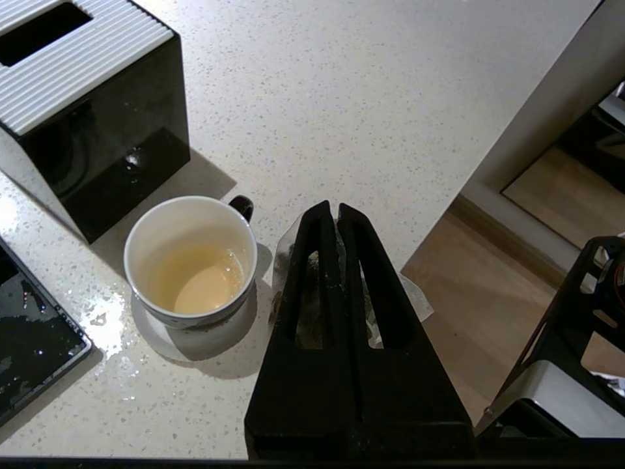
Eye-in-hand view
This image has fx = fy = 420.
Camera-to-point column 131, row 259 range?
11.2 inches
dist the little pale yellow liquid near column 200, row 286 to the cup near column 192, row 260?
0.9 inches
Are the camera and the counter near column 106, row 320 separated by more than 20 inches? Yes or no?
no
